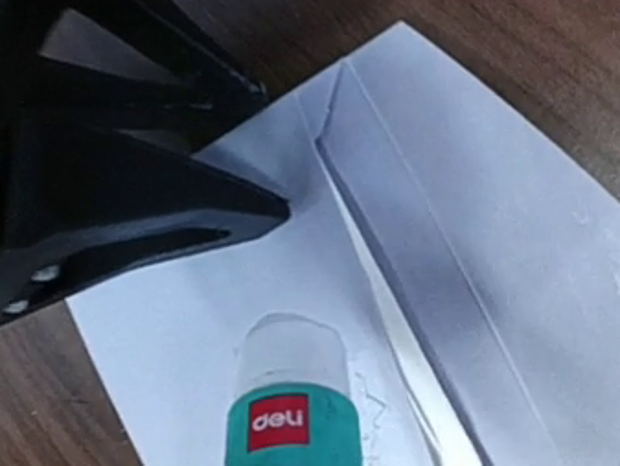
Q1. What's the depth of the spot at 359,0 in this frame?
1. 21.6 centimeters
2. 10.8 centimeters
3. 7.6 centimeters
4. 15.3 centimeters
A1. 4

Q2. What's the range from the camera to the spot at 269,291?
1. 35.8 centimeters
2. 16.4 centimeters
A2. 2

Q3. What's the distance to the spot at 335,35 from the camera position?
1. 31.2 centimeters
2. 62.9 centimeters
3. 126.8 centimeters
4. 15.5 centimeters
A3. 4

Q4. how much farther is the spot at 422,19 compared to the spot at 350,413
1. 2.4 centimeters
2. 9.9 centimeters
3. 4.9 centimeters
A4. 3

